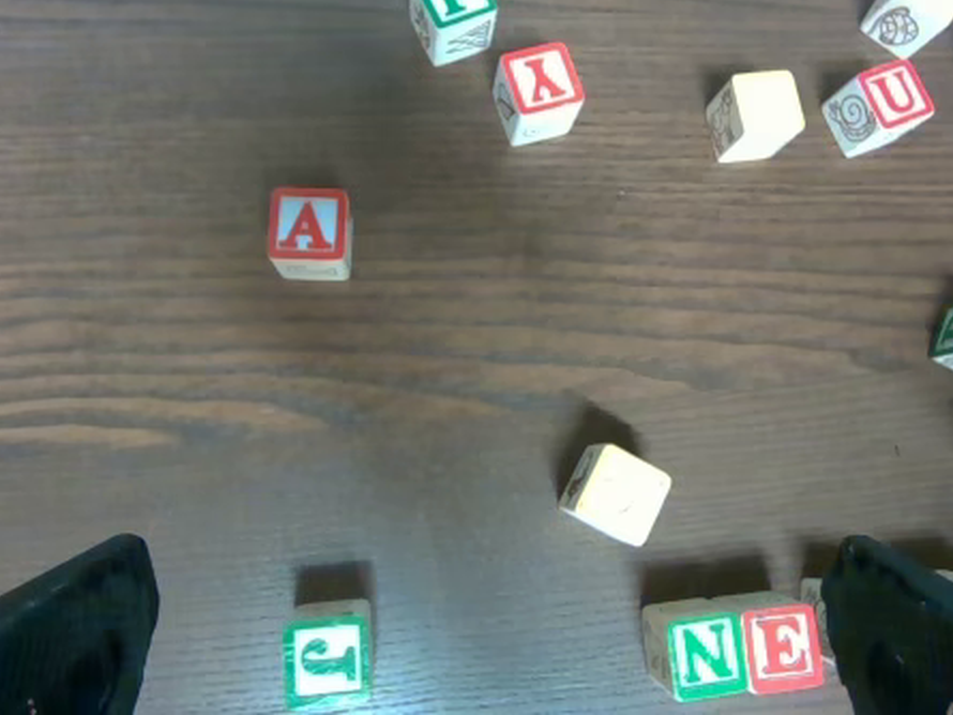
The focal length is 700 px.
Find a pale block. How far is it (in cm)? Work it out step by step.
Position in the image: (752, 108)
Opposite edges: (709, 127), (800, 104)
Size in pixels = √((800 - 709)² + (127 - 104)²) = 94 px
Physical size ≈ 4.1 cm
Distance from the camera = focal length · physical size / size in pixels = 700 · 4.1 / 94 = 30.5 cm
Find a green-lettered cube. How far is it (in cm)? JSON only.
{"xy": [452, 7], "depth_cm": 30.3}
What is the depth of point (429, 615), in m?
0.282
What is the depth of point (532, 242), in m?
0.319
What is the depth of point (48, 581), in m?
0.078
